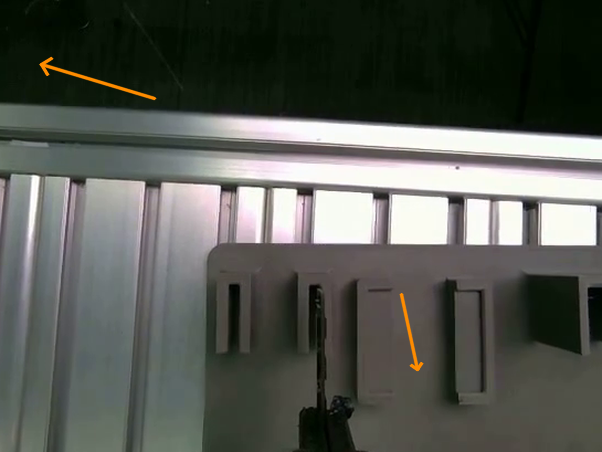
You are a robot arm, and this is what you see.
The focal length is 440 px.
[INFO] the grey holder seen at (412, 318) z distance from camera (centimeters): 21.8
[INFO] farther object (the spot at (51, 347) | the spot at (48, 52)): spot at (48, 52)
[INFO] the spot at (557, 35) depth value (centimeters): 109.1
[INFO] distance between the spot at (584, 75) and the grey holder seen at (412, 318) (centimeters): 115.1
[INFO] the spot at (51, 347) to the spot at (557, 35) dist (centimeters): 127.4
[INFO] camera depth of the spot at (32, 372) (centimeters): 21.3
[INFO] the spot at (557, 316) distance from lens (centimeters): 19.8
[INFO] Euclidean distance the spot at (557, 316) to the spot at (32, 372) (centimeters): 25.3
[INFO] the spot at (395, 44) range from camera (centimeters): 107.2
